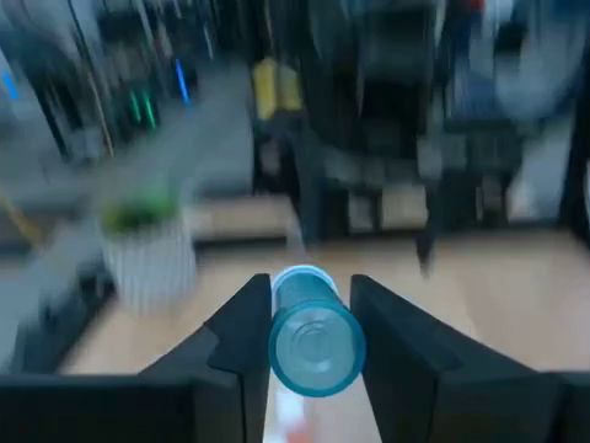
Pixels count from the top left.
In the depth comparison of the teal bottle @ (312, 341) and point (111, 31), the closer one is the teal bottle @ (312, 341).
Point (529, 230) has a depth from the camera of 0.63 meters.
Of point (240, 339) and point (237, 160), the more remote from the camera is point (237, 160).
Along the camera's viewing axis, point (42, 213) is 3.18 meters out.
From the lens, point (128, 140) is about 4.62 meters away.
